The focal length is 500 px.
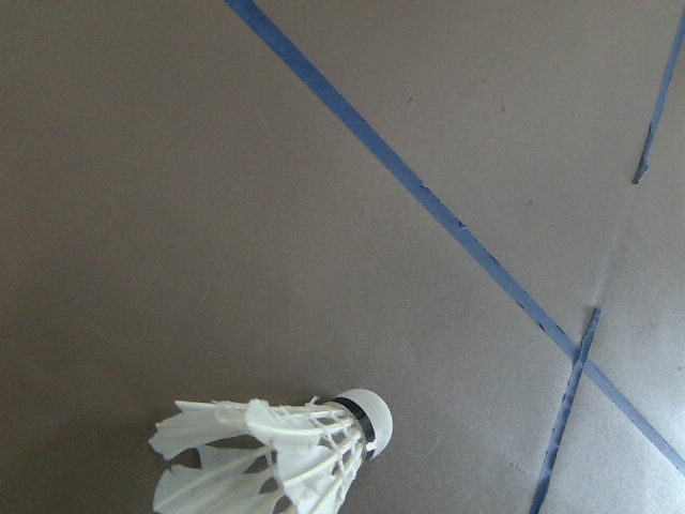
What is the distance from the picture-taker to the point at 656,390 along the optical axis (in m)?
0.382

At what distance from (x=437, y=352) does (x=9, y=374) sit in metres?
0.180

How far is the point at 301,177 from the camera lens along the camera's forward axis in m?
0.214

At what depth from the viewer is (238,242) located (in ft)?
0.642

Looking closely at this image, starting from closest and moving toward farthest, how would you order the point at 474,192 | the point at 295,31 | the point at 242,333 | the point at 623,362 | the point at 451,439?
1. the point at 242,333
2. the point at 295,31
3. the point at 451,439
4. the point at 474,192
5. the point at 623,362

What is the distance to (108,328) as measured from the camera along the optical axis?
0.167 m

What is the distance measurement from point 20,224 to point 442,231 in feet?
0.604

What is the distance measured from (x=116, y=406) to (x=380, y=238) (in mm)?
131

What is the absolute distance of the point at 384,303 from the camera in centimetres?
23.6

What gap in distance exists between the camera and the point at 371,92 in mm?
239

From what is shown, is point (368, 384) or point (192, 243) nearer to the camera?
point (192, 243)

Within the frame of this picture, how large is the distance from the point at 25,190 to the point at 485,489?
0.251 metres

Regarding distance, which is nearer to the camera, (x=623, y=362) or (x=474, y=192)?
(x=474, y=192)

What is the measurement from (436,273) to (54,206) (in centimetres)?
17.1

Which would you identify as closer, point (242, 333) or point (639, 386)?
point (242, 333)

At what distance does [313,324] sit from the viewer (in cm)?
21.3

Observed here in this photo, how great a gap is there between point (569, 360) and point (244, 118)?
24.8cm

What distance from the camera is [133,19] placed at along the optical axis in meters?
0.178

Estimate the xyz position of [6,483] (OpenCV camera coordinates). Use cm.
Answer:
(-9.9, 6.5, 14.9)

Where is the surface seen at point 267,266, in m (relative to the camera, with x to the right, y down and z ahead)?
(-0.030, 0.000, 0.202)

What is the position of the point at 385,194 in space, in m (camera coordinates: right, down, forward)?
(0.021, -0.034, 0.240)

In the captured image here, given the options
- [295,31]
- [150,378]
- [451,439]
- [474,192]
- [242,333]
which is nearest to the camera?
[150,378]

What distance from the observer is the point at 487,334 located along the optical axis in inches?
10.84
